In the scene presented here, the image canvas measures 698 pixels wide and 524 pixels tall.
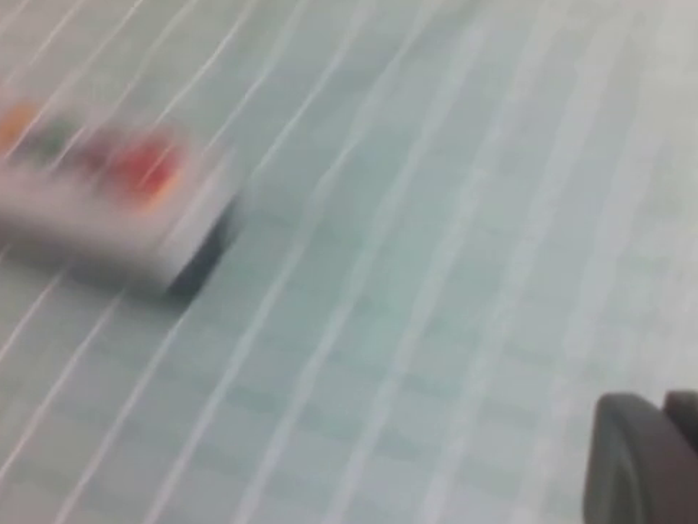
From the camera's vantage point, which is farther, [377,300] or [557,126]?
[557,126]

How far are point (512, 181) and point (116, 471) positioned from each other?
0.315 meters

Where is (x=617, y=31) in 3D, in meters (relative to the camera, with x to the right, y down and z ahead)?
(0.200, -0.172, 0.671)

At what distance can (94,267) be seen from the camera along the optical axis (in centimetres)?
56.8

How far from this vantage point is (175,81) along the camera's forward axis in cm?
66.8

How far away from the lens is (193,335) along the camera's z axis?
0.533 m

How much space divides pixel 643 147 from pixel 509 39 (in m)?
0.139

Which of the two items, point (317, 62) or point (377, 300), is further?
point (317, 62)

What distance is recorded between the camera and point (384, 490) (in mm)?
472

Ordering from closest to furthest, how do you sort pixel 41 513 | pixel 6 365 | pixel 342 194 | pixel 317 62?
1. pixel 41 513
2. pixel 6 365
3. pixel 342 194
4. pixel 317 62

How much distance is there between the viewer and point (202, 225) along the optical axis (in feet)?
1.749

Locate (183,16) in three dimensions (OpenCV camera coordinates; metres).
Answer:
(-0.133, -0.198, 0.710)

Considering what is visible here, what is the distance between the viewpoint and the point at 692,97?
62.3 cm

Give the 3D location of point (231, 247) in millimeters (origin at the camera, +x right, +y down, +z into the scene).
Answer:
(-78, -10, 573)

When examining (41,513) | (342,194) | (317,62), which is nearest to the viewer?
(41,513)

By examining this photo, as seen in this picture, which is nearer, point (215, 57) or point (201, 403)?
point (201, 403)

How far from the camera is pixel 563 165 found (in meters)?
0.597

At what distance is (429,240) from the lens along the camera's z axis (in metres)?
0.568

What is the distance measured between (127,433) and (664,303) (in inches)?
12.81

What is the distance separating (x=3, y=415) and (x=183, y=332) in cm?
11.5

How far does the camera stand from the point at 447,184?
59.4cm

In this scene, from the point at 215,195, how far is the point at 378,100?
16.8 cm

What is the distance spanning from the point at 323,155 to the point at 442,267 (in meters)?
0.125
